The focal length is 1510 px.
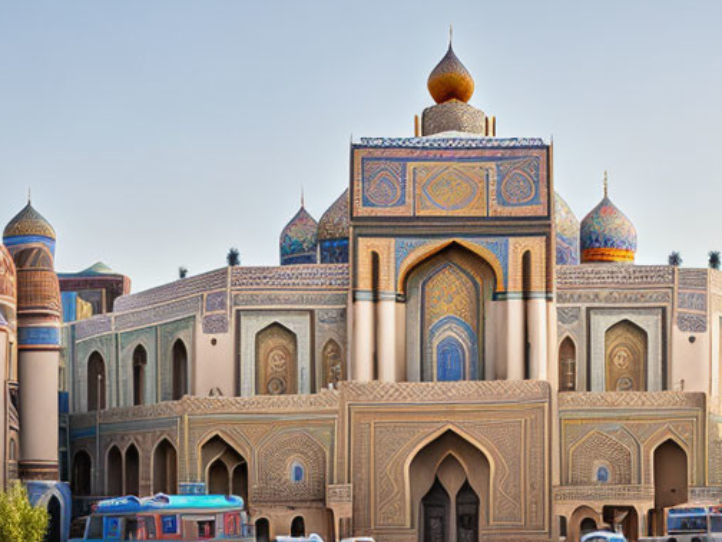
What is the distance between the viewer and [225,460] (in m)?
46.7

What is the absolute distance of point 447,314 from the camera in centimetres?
4979

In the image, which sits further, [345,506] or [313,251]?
[313,251]

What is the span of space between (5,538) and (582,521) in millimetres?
21466

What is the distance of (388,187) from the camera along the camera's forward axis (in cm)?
4947

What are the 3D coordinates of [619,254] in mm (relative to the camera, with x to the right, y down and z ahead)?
(9829, -627, 56857)

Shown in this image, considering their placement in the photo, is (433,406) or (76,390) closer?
(433,406)

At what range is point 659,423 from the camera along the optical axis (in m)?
44.2

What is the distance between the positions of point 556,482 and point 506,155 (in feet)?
37.3

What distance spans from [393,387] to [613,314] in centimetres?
939

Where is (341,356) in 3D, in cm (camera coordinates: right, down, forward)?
(-64, 286, 5082)

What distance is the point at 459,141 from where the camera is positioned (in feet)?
162

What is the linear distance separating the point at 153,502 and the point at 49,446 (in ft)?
58.3

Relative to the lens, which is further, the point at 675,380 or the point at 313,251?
the point at 313,251

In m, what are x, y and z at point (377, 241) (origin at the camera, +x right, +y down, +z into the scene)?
(0.54, -0.96, 49.30)

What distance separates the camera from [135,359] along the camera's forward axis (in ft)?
187

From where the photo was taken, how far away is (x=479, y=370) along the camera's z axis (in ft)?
162

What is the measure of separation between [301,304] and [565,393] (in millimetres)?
10440

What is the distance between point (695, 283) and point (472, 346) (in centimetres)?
775

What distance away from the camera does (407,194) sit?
49363 millimetres

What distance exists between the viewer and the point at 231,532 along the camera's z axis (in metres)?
30.6
